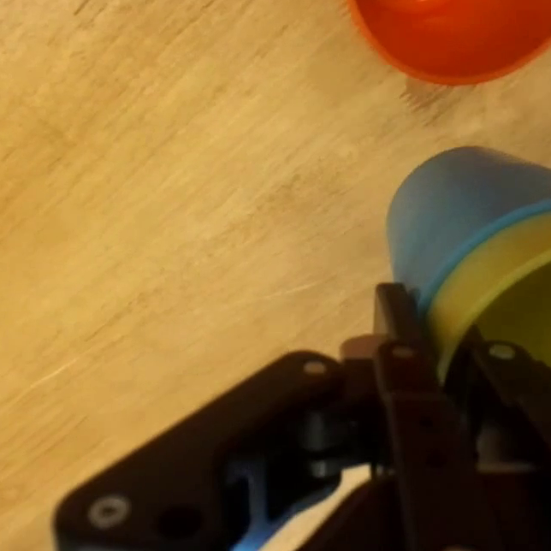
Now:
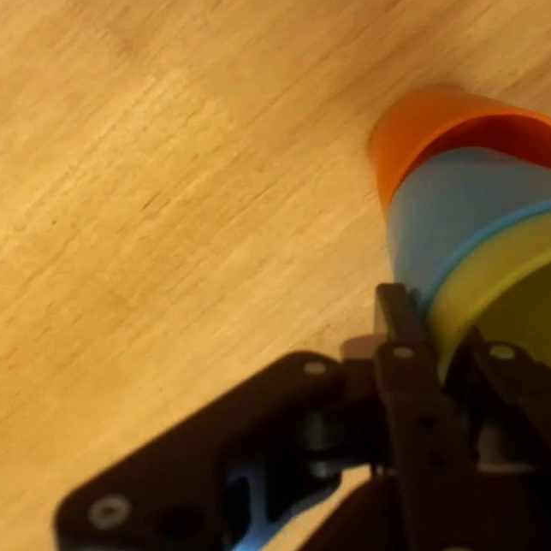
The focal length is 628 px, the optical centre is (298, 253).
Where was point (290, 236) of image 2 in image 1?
[249, 59]
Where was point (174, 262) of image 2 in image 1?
[114, 86]
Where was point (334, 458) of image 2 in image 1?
on the gripper
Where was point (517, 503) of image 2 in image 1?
on the gripper
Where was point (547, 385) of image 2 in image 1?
on the gripper
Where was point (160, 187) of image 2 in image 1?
out of view
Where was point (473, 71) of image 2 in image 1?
out of view
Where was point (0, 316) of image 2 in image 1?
out of view
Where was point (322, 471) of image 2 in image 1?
on the gripper
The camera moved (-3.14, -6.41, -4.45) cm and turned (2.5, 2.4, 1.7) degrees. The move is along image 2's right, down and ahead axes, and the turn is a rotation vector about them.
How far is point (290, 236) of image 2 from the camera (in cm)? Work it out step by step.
In image 1: (249, 59)
Lens distortion: small
With the camera's turn undone = (249, 59) rotated by (-2.5, -2.4, -1.7) degrees = (218, 90)
Parallax in y = 90 - 236 = -146 px
Pixels from centre = 90 - 253 = -163 px
Depth = (focal length * move down - pixels from centre * move ahead) / parallax = (628 * (-6.41) - (-163) * (-4.45)) / (-146) = (-4025.48 - 725.35) / (-146) = -4750.83 / (-146) = 32.5 cm
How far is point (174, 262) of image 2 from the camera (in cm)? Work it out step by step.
In image 1: (114, 86)
Lens distortion: small
With the camera's turn undone = (114, 86) rotated by (-2.5, -2.4, -1.7) degrees = (83, 119)
Parallax in y = 119 - 262 = -143 px
Pixels from centre = 119 - 253 = -134 px
Depth = (focal length * move down - pixels from centre * move ahead) / parallax = (628 * (-6.41) - (-134) * (-4.45)) / (-143) = (-4025.48 - 596.3) / (-143) = -4621.78 / (-143) = 32.3 cm
